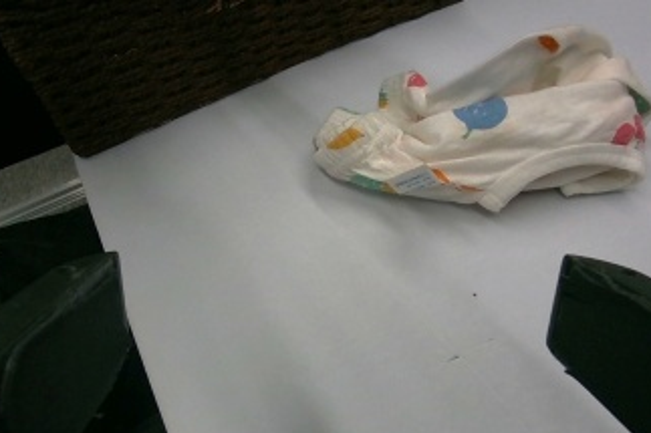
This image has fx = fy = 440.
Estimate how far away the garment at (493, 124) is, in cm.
23.6
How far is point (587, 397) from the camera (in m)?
0.167
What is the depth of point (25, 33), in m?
0.259
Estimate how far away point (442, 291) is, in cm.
20.9
